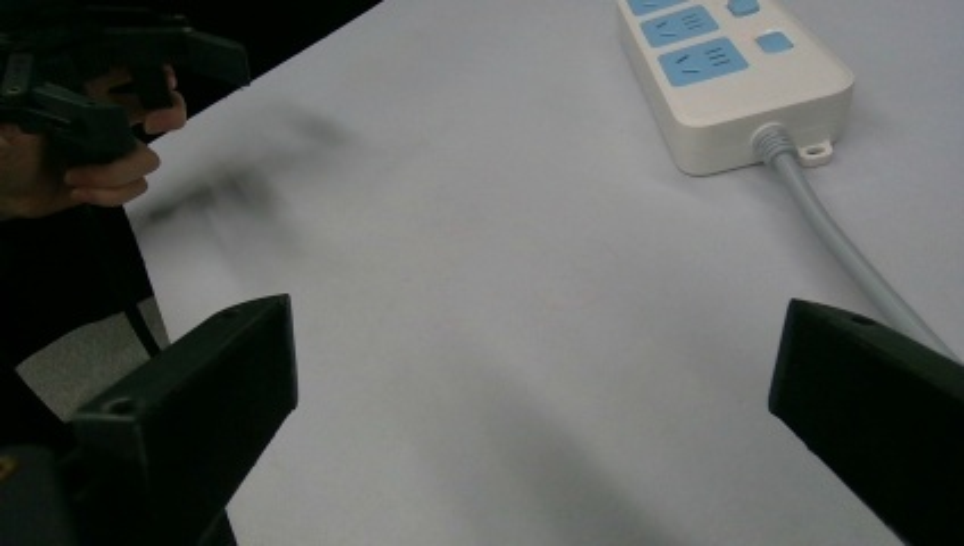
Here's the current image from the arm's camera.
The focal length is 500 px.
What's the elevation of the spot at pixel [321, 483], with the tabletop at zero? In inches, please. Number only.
0.0

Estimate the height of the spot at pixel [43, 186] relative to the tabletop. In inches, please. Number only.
2.5

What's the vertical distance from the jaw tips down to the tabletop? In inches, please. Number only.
3.1

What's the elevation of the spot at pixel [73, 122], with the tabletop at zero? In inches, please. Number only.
4.2

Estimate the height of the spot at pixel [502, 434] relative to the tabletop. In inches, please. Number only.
0.0

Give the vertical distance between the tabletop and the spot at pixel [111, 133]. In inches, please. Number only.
3.8

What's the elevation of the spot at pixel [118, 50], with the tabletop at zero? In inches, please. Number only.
4.4

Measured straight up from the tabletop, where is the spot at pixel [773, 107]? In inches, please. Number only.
1.1

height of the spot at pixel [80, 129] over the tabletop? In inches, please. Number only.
4.1

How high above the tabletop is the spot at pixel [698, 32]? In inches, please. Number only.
1.1

